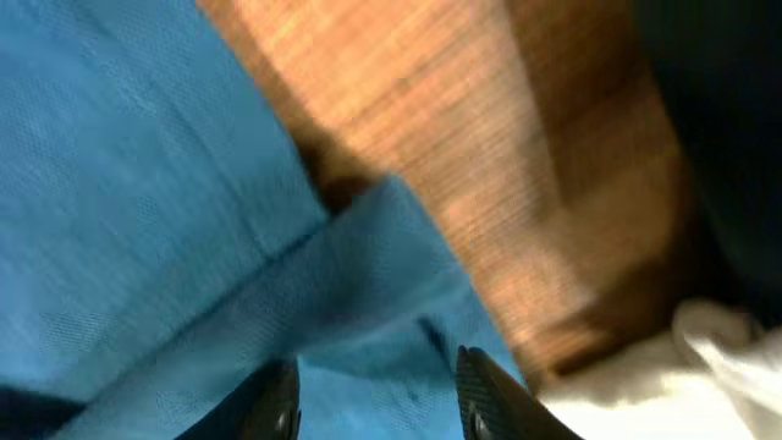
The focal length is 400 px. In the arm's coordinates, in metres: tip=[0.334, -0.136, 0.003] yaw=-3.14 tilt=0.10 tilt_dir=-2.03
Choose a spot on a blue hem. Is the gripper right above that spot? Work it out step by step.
Blue hem: at (183, 220)
Where the gripper would land: (385, 338)
Error right in the image: about -0.049 m
Error up in the image: about 0.032 m
Image right, in the arm's axes = (cos(yaw), sin(yaw)) = (cos(-3.14), sin(-3.14)) = (-1.000, -0.002)
Image up, in the arm's axes = (-sin(yaw), cos(yaw)) = (0.002, -1.000)
Move = error right * image right + error up * image up = -0.049 * (-1.000, -0.002) + 0.032 * (0.002, -1.000) = (0.049, -0.032) m
New position = tip + move = (0.334, -0.136) + (0.049, -0.032) = (0.383, -0.168) m
Distance to move = sqrt(0.049^2 + (-0.032)^2) = 0.059 m
Lined up (within 0.02 m)? 0.059 >= 0.02, so no
